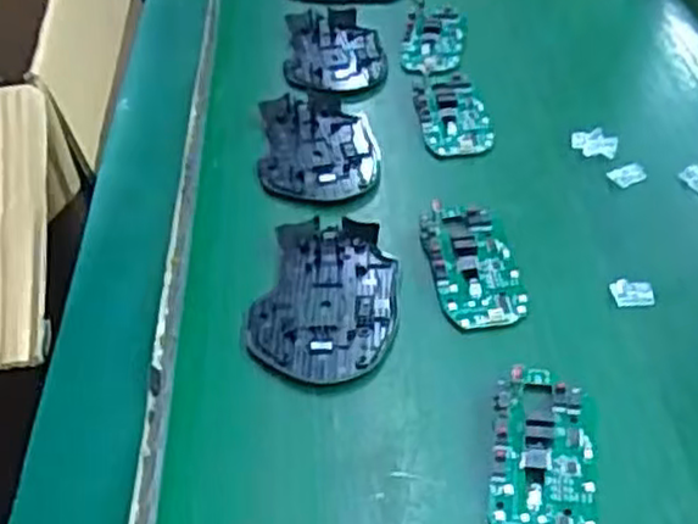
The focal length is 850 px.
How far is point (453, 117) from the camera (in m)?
0.577
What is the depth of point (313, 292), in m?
0.450
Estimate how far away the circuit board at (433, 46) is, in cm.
64.2
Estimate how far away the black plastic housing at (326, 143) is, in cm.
55.1
